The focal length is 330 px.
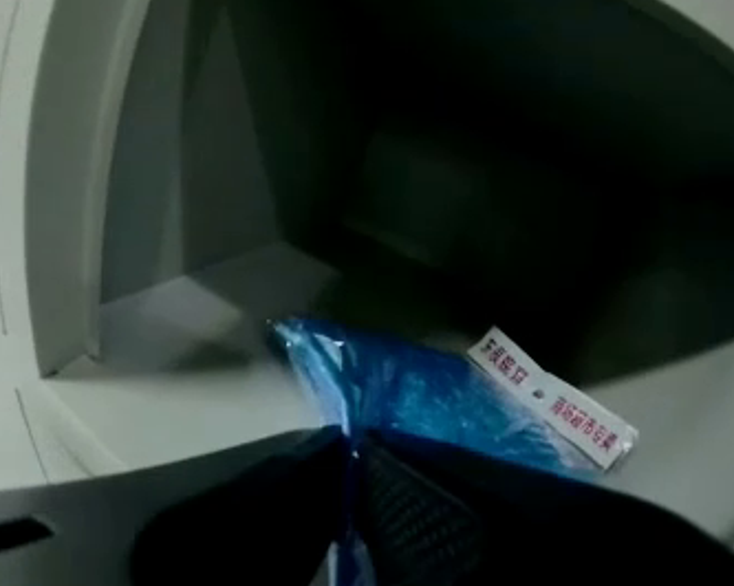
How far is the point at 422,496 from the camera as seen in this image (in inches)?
3.06

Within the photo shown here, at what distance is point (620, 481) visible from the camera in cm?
17.3

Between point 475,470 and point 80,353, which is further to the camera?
point 80,353

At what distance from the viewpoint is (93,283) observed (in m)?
0.10

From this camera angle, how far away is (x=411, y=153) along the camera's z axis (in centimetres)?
41.0

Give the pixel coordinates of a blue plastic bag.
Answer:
(439,384)

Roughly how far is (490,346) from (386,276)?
0.455ft

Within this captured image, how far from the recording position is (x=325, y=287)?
0.878ft

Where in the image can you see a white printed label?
(549, 402)

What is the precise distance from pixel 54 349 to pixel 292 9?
21.4 cm

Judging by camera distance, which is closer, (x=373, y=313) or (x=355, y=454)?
(x=355, y=454)

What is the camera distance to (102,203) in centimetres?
8.8

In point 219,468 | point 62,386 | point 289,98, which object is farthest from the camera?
point 289,98

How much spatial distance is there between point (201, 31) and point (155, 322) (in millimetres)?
143

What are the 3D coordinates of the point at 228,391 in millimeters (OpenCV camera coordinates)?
(-62, 45, 141)

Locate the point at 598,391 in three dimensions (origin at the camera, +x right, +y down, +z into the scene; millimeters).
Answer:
(200, 87, 255)

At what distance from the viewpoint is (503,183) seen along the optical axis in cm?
39.2

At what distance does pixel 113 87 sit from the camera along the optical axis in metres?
0.07

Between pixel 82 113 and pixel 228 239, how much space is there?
0.516 feet
